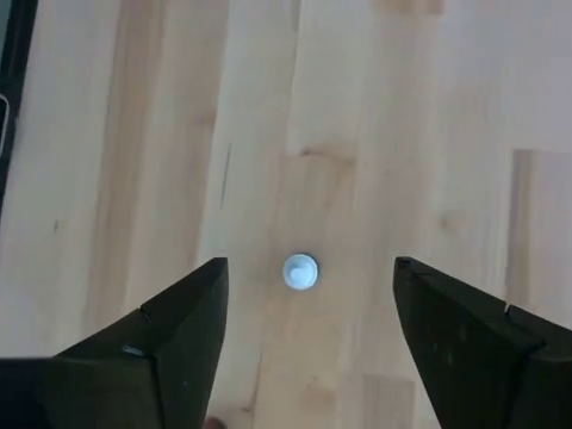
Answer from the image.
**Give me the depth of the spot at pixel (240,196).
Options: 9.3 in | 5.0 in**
9.3 in

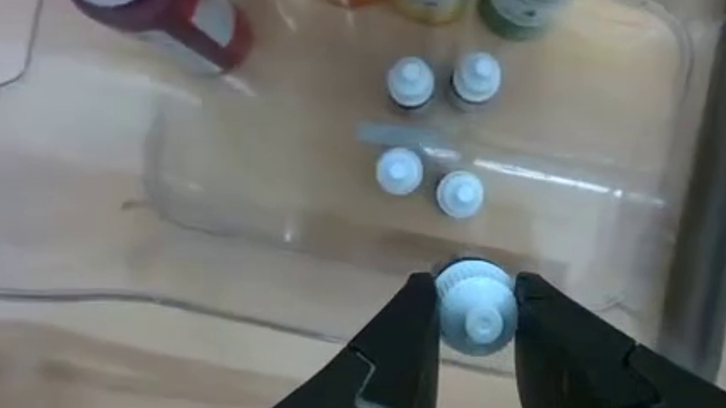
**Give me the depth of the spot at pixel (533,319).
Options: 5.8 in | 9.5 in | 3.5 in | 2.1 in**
3.5 in

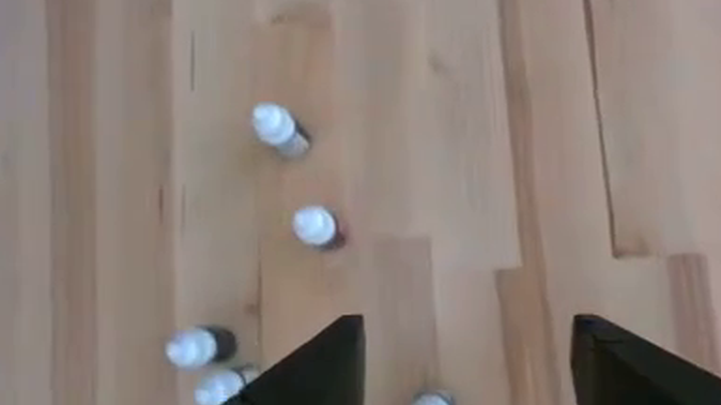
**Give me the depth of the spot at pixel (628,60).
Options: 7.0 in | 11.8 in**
11.8 in

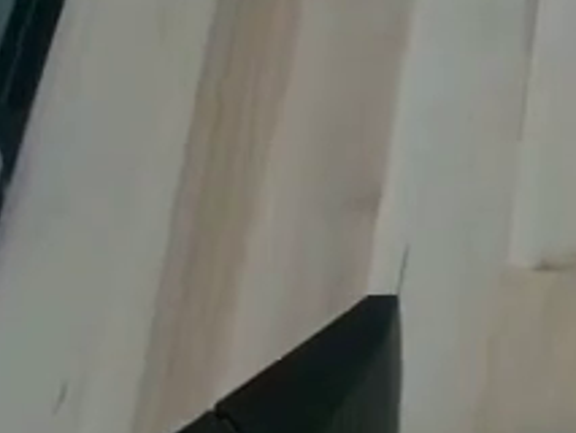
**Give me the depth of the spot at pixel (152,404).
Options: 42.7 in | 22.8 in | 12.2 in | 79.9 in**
12.2 in

